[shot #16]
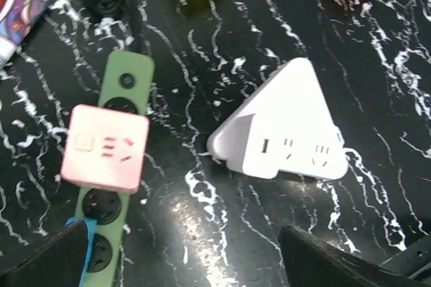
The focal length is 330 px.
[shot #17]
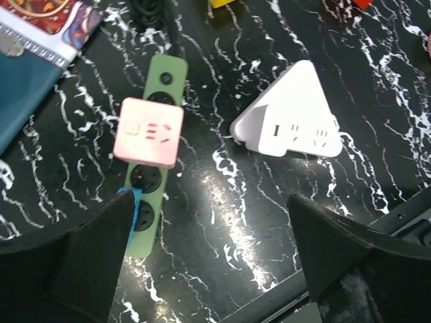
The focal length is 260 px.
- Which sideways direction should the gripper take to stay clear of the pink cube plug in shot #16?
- right
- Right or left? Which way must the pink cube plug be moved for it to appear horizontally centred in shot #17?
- right
